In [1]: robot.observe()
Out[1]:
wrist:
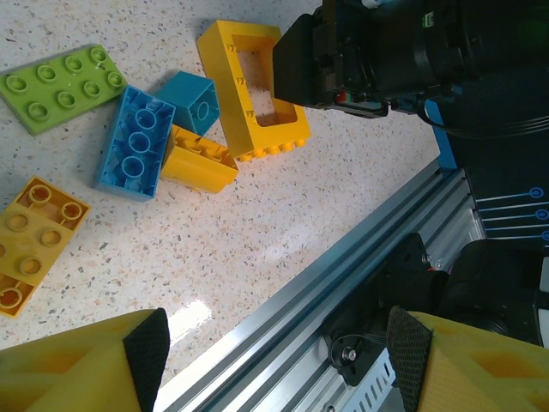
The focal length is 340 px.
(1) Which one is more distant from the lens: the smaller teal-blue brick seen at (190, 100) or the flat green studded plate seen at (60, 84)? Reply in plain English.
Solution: I think the smaller teal-blue brick.
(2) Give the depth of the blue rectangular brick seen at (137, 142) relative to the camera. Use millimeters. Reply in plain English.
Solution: Its depth is about 204mm.
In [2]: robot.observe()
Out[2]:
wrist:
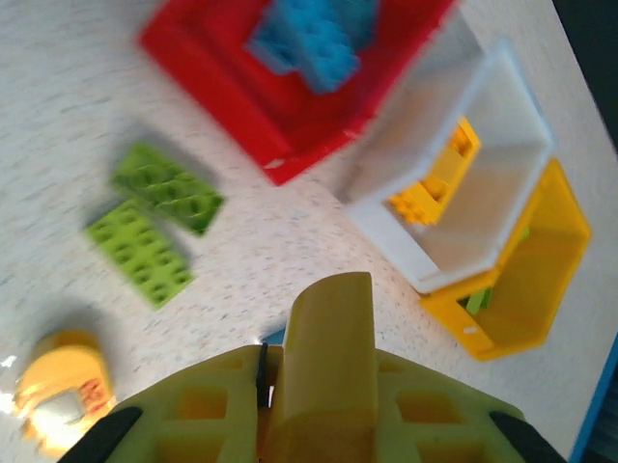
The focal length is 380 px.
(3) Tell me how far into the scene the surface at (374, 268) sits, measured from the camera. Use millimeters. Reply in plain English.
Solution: 345mm.
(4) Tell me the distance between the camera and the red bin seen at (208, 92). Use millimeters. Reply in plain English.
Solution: Roughly 218mm from the viewpoint.
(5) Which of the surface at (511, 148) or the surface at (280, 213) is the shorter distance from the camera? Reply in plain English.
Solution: The surface at (280, 213) is the nearer one.
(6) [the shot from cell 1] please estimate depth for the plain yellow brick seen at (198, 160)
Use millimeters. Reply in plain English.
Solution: The depth is 210mm.
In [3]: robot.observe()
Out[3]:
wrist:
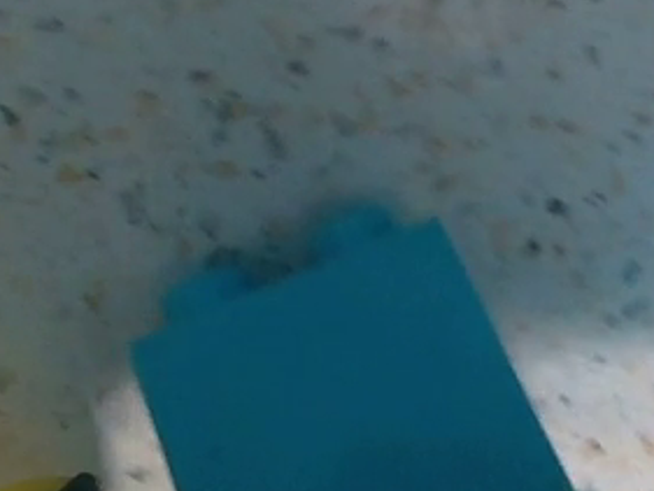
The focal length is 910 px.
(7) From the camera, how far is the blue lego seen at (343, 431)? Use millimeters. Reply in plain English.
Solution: That's 82mm.
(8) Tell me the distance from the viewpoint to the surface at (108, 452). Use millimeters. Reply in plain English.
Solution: The surface at (108, 452) sits about 102mm away.
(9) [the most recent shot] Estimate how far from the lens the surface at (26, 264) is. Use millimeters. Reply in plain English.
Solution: 91mm from the camera.
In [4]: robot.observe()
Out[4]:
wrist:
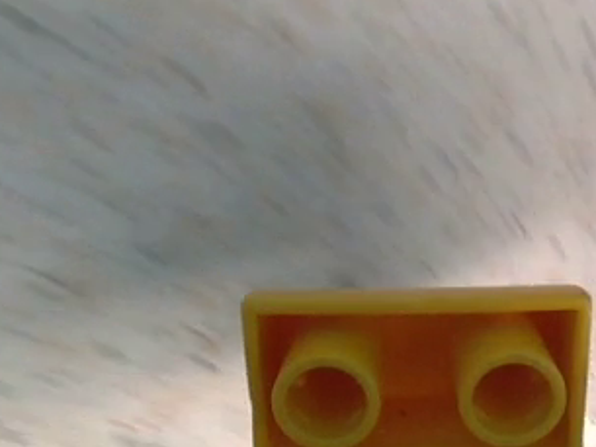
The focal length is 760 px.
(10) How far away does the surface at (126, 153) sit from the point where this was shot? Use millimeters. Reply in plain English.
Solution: Roughly 141mm from the viewpoint.
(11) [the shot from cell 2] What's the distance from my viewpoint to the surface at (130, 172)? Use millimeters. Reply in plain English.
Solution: The camera is 215mm from the surface at (130, 172).
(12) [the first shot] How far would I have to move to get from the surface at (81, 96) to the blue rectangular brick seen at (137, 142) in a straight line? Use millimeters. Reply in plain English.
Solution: My estimate is 40mm.
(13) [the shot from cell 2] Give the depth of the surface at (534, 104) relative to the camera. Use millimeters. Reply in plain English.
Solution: That's 319mm.
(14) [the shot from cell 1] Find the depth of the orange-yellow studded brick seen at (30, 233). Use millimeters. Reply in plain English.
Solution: Roughly 163mm from the viewpoint.
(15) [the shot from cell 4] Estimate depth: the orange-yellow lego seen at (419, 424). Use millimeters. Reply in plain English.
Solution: Close to 78mm.
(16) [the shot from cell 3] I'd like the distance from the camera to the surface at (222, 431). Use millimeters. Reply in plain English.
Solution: Roughly 83mm.
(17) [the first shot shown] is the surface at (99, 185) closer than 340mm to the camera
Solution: yes
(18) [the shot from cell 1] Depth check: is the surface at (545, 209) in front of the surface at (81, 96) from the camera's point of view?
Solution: no
